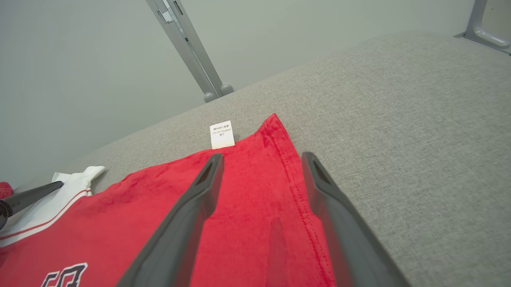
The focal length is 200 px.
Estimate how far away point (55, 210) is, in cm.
25.1
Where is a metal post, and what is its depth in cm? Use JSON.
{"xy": [187, 48], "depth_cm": 54.9}
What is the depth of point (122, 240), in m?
0.18
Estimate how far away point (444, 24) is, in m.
0.61
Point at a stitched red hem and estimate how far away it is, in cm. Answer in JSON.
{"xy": [295, 191], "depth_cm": 16.4}
